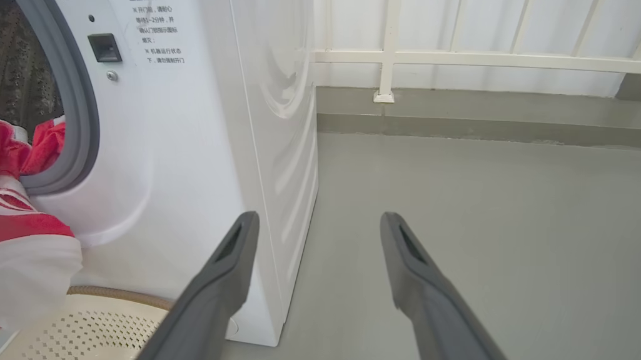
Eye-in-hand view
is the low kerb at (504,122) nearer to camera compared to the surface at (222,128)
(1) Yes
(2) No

2

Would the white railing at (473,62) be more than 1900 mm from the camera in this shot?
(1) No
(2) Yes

1

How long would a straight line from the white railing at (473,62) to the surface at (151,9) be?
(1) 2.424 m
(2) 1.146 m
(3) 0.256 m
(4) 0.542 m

2

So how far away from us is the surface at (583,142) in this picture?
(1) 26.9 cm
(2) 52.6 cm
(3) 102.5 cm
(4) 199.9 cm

3

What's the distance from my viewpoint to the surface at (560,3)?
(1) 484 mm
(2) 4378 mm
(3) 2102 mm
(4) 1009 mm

4

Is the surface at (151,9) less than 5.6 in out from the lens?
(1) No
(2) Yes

1

